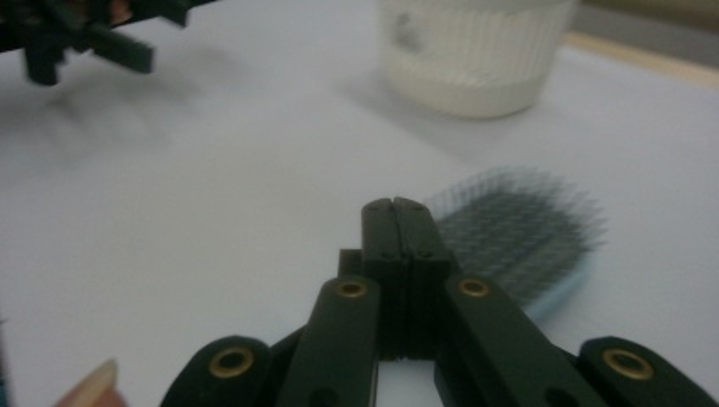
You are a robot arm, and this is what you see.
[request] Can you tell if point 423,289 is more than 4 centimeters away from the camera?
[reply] yes
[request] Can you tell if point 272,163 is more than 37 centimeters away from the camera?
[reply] no
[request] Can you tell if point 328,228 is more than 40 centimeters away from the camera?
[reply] no
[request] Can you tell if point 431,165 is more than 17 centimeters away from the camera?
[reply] yes
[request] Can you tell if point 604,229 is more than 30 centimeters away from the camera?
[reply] no
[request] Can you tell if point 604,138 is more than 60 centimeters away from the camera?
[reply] no
